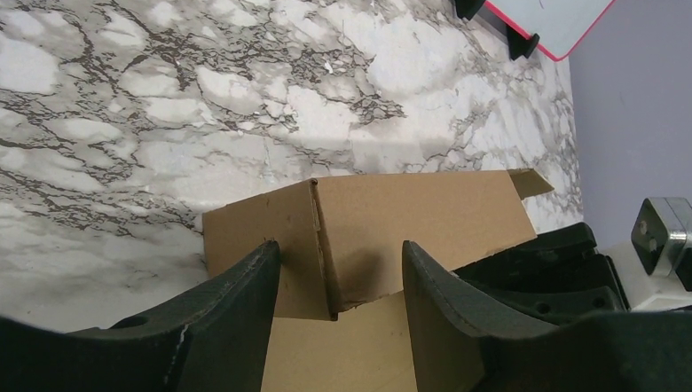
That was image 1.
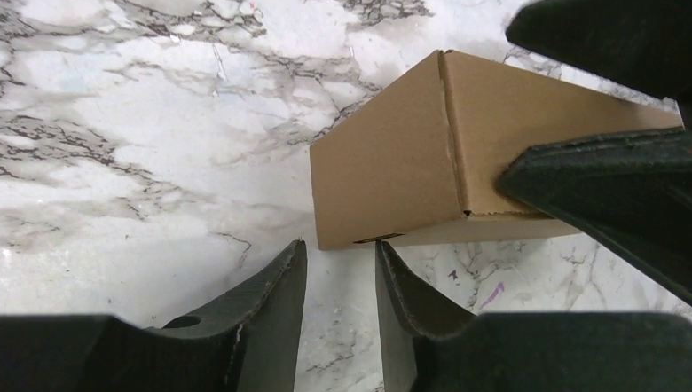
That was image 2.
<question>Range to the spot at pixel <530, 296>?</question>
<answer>9.6 inches</answer>
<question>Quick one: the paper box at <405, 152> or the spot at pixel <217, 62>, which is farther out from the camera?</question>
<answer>The spot at pixel <217, 62></answer>
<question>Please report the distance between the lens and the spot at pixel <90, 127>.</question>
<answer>5.7 inches</answer>
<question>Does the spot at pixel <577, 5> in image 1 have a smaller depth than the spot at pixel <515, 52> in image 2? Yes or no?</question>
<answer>No</answer>
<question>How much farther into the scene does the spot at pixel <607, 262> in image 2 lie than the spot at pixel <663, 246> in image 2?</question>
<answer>7.7 inches</answer>
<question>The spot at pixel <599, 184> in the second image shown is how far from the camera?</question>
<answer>3.6 inches</answer>
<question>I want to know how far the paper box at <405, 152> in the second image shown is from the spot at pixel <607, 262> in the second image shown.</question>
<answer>10.5 inches</answer>
